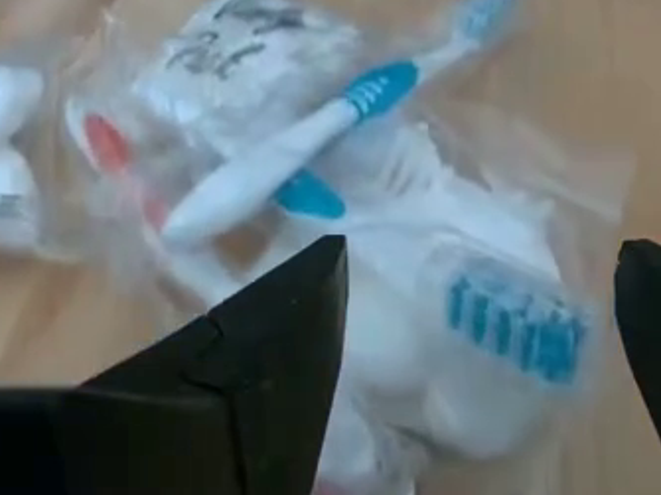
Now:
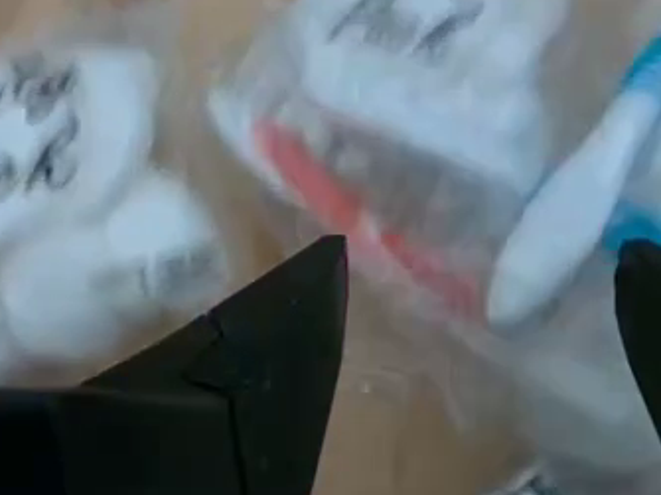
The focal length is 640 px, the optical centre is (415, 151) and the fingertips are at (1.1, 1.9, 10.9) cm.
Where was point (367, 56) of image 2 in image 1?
[179, 73]
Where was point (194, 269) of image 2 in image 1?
[1, 210]
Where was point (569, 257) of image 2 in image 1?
[238, 203]
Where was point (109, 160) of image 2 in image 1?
out of view
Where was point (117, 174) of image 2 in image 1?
out of view
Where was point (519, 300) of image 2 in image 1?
[190, 230]
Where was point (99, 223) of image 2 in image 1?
out of view
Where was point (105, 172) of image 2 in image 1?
out of view
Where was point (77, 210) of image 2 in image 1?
out of view
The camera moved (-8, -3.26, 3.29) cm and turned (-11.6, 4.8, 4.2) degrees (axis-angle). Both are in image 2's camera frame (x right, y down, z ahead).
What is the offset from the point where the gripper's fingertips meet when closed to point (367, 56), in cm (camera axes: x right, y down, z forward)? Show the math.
In image 1: (179, 73)
Lens distortion: small
Corrected for the turn = (179, 73) rotated by (11.6, -4.8, -4.2) degrees = (93, -48)
Parallax in x = 93 - 367 = -274 px
Pixels from centre = 93 - 415 = -322 px
Depth = (focal length · move right - pixels from centre · move ahead) / parallax = (640 · (-8) - (-322) · 3.29) / (-274) = (-5120 - (-1059.38)) / (-274) = -4060.62 / (-274) = 14.8 cm
Right of the camera = (x - centre x) · depth / focal length = (367 - 415) · 14.8 / 640 = -1.1 cm
Down from the camera = (y - centre y) · depth / focal length = (56 - 151) · 14.8 / 640 = -2.2 cm
Offset = (right, down, depth) - fingertips = (-1.1, -2.2, 14.8) - (1.1, 1.9, 10.9) = (-2.2, -4.1, 3.9) cm
If I closed now, would that point be between the fingertips? no
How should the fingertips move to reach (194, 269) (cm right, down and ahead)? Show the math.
In image 1: (1, 210)
Lens distortion: small
Corrected for the turn = (1, 210) rotated by (11.6, -4.8, -4.2) degrees = (-77, 114)
Parallax in x = -77 - 194 = -271 px
Pixels from centre = -77 - 415 = -492 px
Depth = (focal length · move right - pixels from centre · move ahead) / parallax = (640 · (-8) - (-492) · 3.29) / (-271) = (-5120 - (-1618.68)) / (-271) = -3501.32 / (-271) = 12.9 cm
Right of the camera = (x - centre x) · depth / focal length = (194 - 415) · 12.9 / 640 = -4.5 cm
Down from the camera = (y - centre y) · depth / focal length = (269 - 151) · 12.9 / 640 = 2.4 cm
Offset = (right, down, depth) - fingertips = (-4.5, 2.4, 12.9) - (1.1, 1.9, 10.9) = (-5.6, 0.5, 2.0) cm
If I closed now, would that point be between the fingertips? no
